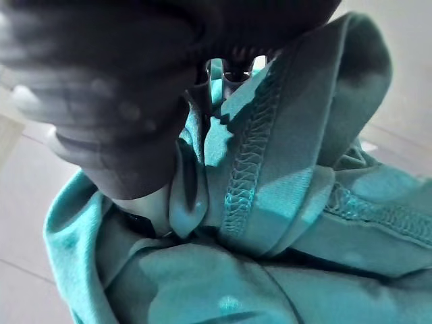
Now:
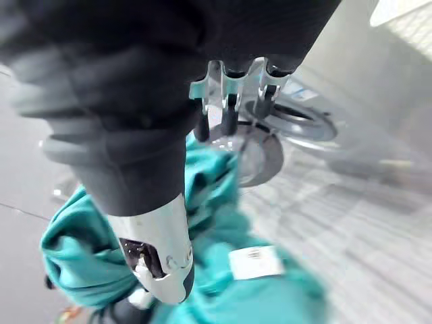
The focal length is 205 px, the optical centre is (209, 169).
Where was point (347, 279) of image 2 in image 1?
out of view
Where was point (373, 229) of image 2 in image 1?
out of view
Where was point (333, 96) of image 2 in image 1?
[404, 134]
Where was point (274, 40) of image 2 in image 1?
on the gripper
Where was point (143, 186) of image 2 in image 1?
on the gripper
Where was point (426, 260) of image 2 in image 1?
out of view
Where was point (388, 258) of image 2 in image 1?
out of view
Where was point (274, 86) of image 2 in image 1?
moved
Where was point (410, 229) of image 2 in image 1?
out of view
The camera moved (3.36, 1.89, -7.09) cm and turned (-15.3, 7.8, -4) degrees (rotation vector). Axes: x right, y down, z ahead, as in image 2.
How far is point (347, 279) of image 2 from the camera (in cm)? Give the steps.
Same point in image 1: out of view, so can't triangulate
Estimated depth ≈ 75.0 cm
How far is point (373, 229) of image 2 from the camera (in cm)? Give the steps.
Same point in image 1: out of view, so can't triangulate
Estimated depth ≈ 73.7 cm
